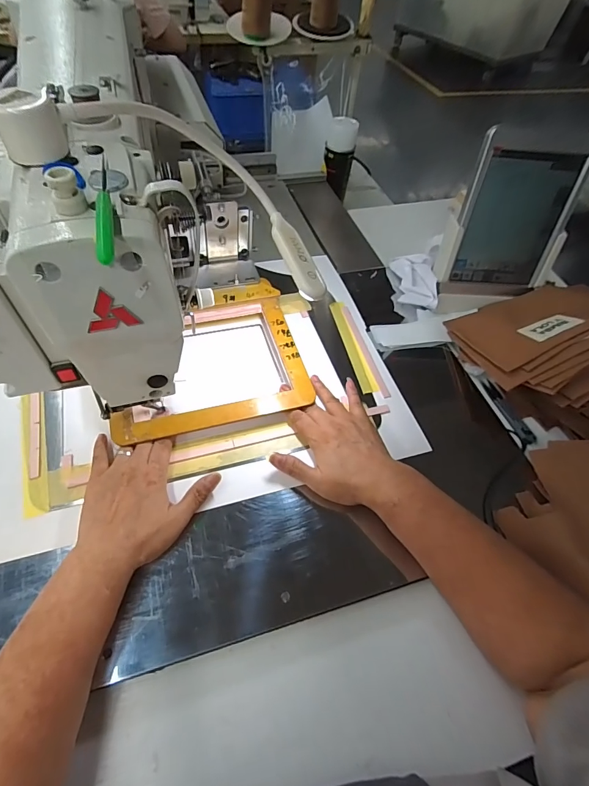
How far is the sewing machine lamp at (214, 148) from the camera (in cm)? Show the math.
Edge pixels: (69, 104), (326, 295)
Physical size across the view ≈ 28.5 cm
Apparent size = √((326 − 69)² + (295 − 104)²) = 320 px
Focal length ≈ 380 px
Depth = focal length × physical size ÷ apparent size = 380 × 28.5 ÷ 320 = 33.8 cm
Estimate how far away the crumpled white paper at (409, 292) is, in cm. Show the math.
Edge pixels: (412, 254), (412, 321)
Physical size across the view ≈ 10.8 cm
Apparent size = 321 − 254 = 67 px
Depth = focal length × physical size ÷ apparent size = 380 × 10.8 ÷ 67 = 61.3 cm
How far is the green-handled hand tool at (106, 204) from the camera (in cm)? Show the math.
Edge pixels: (105, 158), (104, 265)
Physical size across the view ≈ 6.6 cm
Apparent size = √((105 − 104)² + (265 − 158)²) = 107 px
Depth = focal length × physical size ÷ apparent size = 380 × 6.6 ÷ 107 = 23.4 cm
